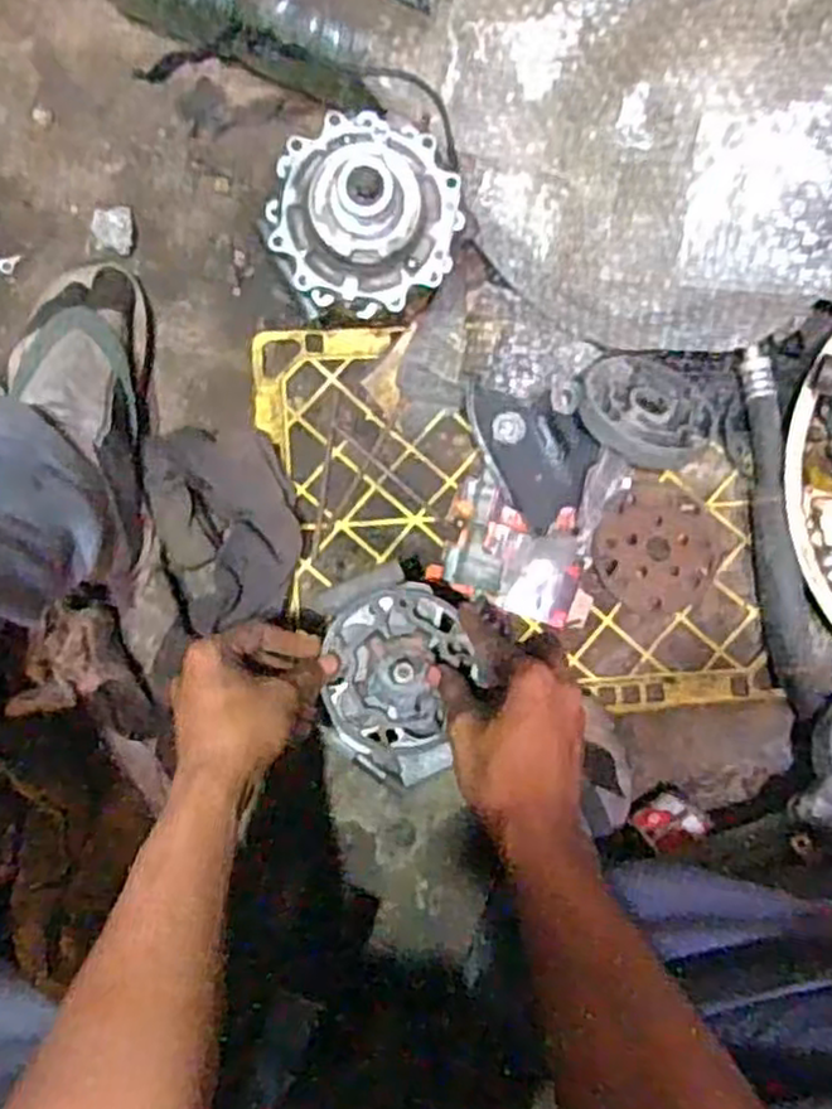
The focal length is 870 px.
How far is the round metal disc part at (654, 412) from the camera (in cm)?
68.8
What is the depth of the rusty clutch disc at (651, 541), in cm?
71.7
